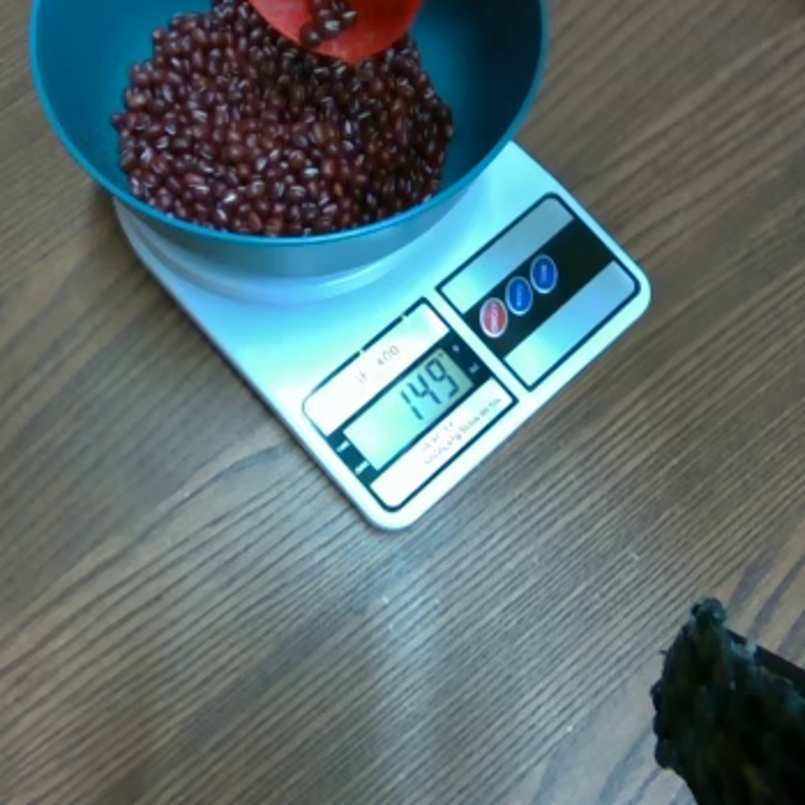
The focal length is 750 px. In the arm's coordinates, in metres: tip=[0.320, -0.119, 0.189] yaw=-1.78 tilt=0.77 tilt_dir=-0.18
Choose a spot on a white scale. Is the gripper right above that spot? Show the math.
White scale: pixel (407, 354)
Spot straight below the gripper: (328, 645)
Error right in the picture ≈ 0.030 m
Error up in the picture ≈ 0.109 m
Picture right, in the arm's axes = (cos(yaw), sin(yaw)) = (cos(-1.78), sin(-1.78)) = (-0.208, -0.978)
Picture up, in the arm's axes = (-sin(yaw), cos(yaw)) = (0.978, -0.208)
Move = error right × picture right + error up × picture up = 0.030 × (-0.208, -0.978) + 0.109 × (0.978, -0.208) = (0.100, -0.052) m
New position = tip + move = (0.320, -0.119) + (0.100, -0.052) = (0.420, -0.171) m
Length of the move = √(0.100² + (-0.052)²) = 0.113 m
Lined up (within 0.02 m)? 0.113 ≥ 0.02, so no
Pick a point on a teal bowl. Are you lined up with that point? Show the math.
Teal bowl: pixel (480, 31)
Spot straight below the gripper: (328, 645)
Error right in the picture ≈ 0.056 m
Error up in the picture ≈ 0.219 m
Picture right, in the arm's axes = (cos(yaw), sin(yaw)) = (cos(-1.78), sin(-1.78)) = (-0.208, -0.978)
Picture up, in the arm's axes = (-sin(yaw), cos(yaw)) = (0.978, -0.208)
Move = error right × picture right + error up × picture up = 0.056 × (-0.208, -0.978) + 0.219 × (0.978, -0.208) = (0.203, -0.100) m
New position = tip + move = (0.320, -0.119) + (0.203, -0.100) = (0.523, -0.219) m
Length of the move = √(0.203² + (-0.100)²) = 0.226 m
Lined up (within 0.02 m)? 0.226 ≥ 0.02, so no
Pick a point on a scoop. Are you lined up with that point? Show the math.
Scoop: pixel (393, 12)
Spot straight below the gripper: (328, 645)
Error right in the picture ≈ 0.019 m
Error up in the picture ≈ 0.180 m
Picture right, in the arm's axes = (cos(yaw), sin(yaw)) = (cos(-1.78), sin(-1.78)) = (-0.208, -0.978)
Picture up, in the arm's axes = (-sin(yaw), cos(yaw)) = (0.978, -0.208)
Move = error right × picture right + error up × picture up = 0.019 × (-0.208, -0.978) + 0.180 × (0.978, -0.208) = (0.172, -0.056) m
New position = tip + move = (0.320, -0.119) + (0.172, -0.056) = (0.492, -0.175) m
Length of the move = √(0.172² + (-0.056)²) = 0.181 m
Lined up (within 0.02 m)? 0.181 ≥ 0.02, so no
